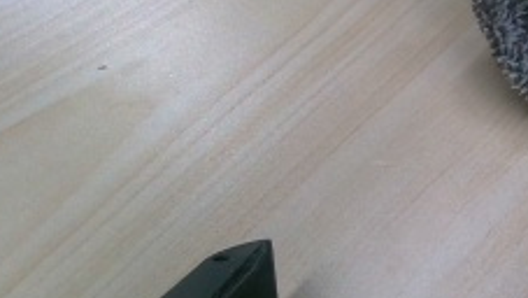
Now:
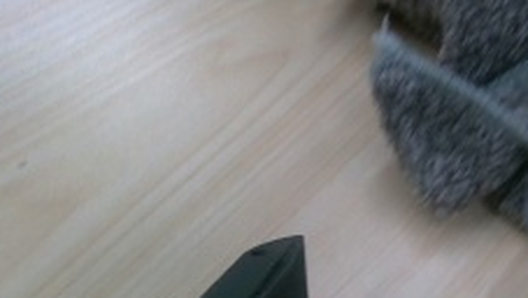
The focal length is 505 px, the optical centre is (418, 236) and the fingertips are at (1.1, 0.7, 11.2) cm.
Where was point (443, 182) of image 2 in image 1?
out of view
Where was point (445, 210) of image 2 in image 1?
out of view
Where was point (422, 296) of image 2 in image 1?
[518, 190]
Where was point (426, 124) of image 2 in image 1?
[525, 1]
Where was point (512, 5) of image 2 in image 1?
out of view
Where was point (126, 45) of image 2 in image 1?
out of view
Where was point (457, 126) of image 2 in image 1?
out of view
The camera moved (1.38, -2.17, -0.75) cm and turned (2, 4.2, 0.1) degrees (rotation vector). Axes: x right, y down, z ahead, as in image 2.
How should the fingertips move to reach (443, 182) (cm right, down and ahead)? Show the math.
Match in image 1: out of view, so can't triangulate
Depth ≈ 12.8 cm
Right of the camera = (x - centre x) * depth / focal length = (443 - 418) * 12.8 / 505 = 0.6 cm
Down from the camera = (y - centre y) * depth / focal length = (182 - 236) * 12.8 / 505 = -1.4 cm
From the fingertips = (right, down, depth) - fingertips = (0.6, -1.4, 12.8) - (1.1, 0.7, 11.2) = (-0.5, -2.1, 1.6) cm
Between the fingers? no
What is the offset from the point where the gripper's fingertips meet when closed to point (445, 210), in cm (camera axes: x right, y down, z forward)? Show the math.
Match in image 1: out of view, so can't triangulate
Depth ≈ 13.1 cm
Right of the camera = (x - centre x) * depth / focal length = (445 - 418) * 13.1 / 505 = 0.7 cm
Down from the camera = (y - centre y) * depth / focal length = (210 - 236) * 13.1 / 505 = -0.7 cm
From the fingertips = (right, down, depth) - fingertips = (0.7, -0.7, 13.1) - (1.1, 0.7, 11.2) = (-0.4, -1.4, 1.9) cm
Between the fingers? no
